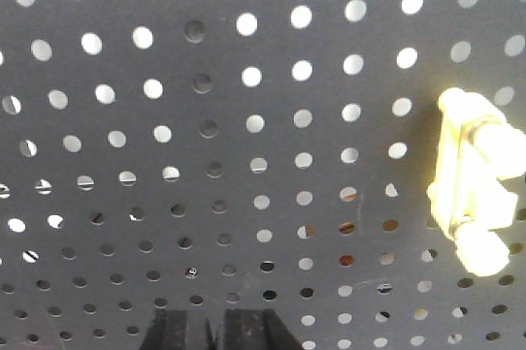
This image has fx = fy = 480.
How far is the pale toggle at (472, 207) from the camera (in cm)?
14.8
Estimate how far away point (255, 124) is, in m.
0.16
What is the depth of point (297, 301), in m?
0.20
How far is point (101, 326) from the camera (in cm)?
21.7
